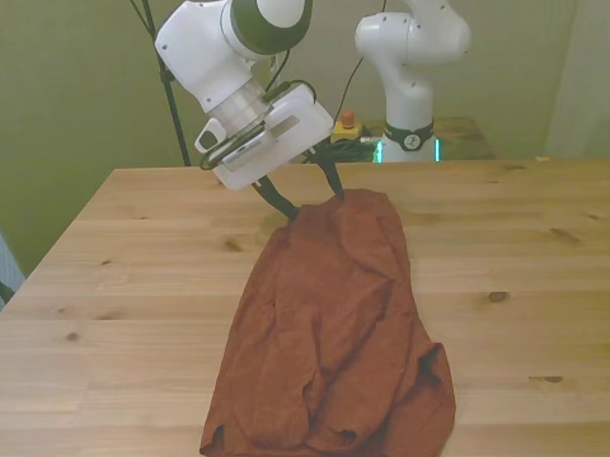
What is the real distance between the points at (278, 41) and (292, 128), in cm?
12.9
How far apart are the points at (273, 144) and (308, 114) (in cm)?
7.2
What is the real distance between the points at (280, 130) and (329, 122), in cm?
7.2
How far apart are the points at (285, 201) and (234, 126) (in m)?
0.158
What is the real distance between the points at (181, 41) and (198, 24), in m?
0.033
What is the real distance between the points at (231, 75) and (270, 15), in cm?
11.0
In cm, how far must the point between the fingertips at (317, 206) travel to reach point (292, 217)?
4.3
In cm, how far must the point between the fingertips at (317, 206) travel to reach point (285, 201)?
5.2
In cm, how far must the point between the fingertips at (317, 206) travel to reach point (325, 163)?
8.0
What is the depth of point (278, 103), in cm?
69.5
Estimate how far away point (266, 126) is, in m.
0.714
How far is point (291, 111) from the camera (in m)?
0.694
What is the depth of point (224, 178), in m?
0.772
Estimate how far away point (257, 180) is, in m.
0.774
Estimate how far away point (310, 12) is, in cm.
64.2
